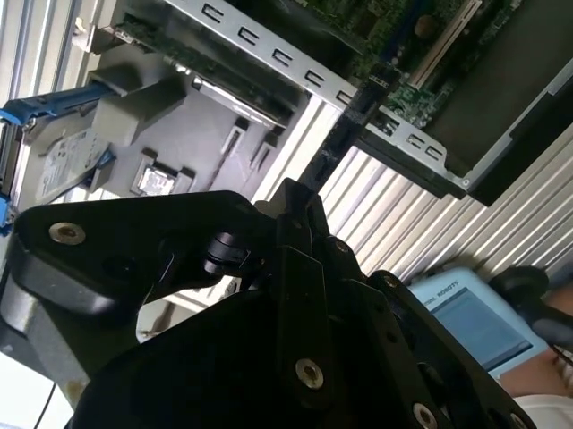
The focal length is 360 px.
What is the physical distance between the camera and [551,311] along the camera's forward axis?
0.439 meters

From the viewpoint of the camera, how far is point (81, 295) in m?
0.065

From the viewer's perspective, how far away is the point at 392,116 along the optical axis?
217mm

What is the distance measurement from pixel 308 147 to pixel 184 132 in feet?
0.454

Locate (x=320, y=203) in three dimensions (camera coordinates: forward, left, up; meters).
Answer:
(0.149, -0.014, 0.004)

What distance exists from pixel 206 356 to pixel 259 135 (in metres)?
0.343

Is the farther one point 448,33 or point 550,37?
point 448,33

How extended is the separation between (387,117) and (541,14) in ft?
0.655

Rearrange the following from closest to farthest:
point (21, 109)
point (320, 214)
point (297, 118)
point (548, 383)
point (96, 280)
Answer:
1. point (96, 280)
2. point (320, 214)
3. point (21, 109)
4. point (297, 118)
5. point (548, 383)

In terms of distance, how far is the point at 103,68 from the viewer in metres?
0.363

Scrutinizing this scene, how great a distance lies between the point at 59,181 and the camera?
0.321 meters

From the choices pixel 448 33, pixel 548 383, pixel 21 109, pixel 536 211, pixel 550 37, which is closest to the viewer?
pixel 21 109

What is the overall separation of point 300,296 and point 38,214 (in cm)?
5.9

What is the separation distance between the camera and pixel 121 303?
6.6 cm

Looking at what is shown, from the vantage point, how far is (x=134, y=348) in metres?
0.063

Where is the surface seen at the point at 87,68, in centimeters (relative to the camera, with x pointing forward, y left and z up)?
(36.7, 20.8, 15.3)

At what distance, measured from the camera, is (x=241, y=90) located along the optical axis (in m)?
0.315

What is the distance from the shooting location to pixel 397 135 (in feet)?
0.729

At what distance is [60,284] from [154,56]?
34.8cm

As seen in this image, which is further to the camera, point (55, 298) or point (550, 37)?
point (550, 37)

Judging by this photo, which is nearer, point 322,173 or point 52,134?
point 322,173

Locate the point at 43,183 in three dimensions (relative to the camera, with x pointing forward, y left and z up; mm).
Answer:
(296, 204, 26)

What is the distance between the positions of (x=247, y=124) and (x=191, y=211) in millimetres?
300
